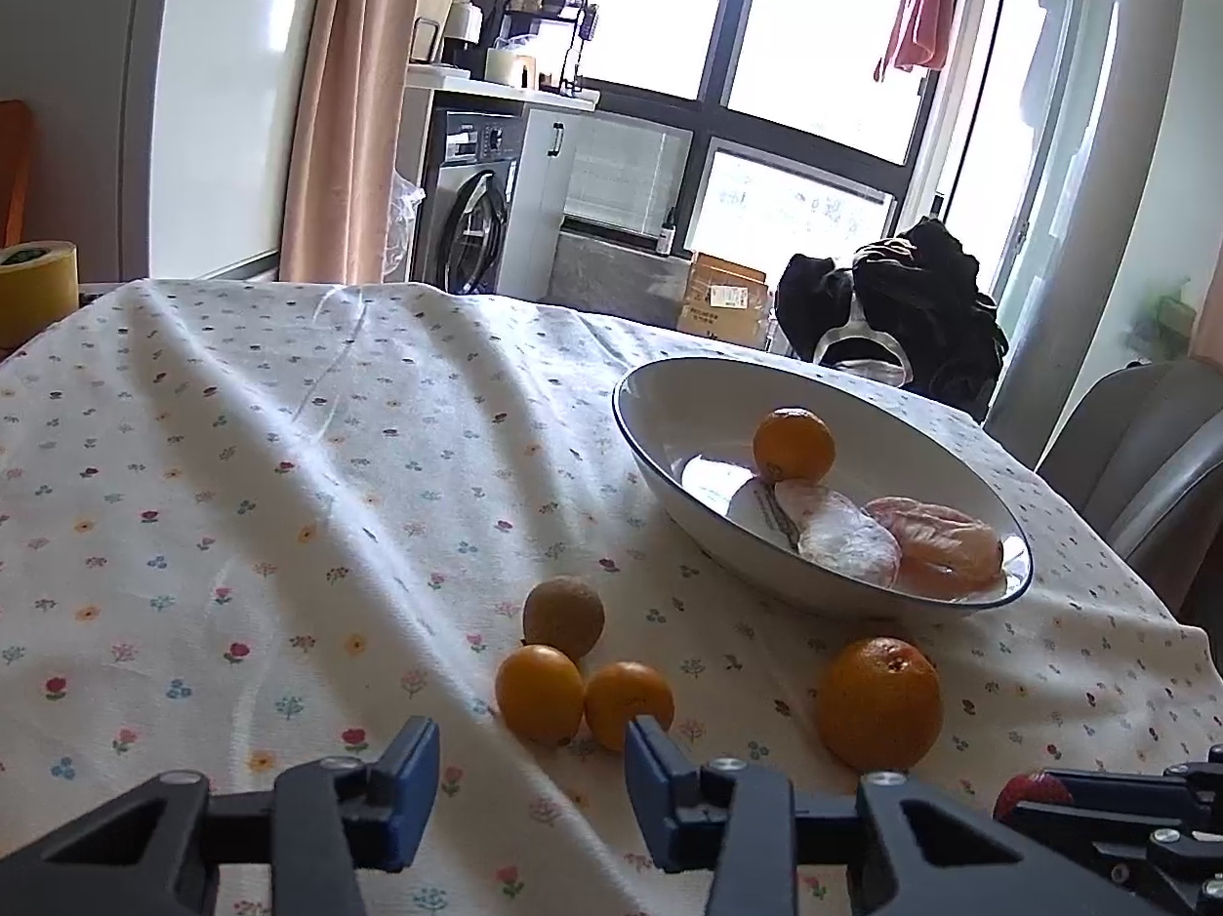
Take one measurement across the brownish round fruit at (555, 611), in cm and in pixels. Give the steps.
Real size ≈ 2.5 cm
Opposite edges: (525, 601), (602, 628)
Size in pixels = √((602 - 525)² + (628 - 601)²) = 82 px
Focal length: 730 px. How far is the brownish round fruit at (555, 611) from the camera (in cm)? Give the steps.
Depth = focal length × real size / size in pixels = 730 × 2.5 / 82 = 22.3 cm
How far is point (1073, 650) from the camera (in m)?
0.29
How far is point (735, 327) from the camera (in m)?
2.36
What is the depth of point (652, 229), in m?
2.66
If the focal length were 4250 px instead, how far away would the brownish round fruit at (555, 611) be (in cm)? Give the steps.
Depth = focal length × real size / size in pixels = 4250 × 2.5 / 82 = 129.6 cm
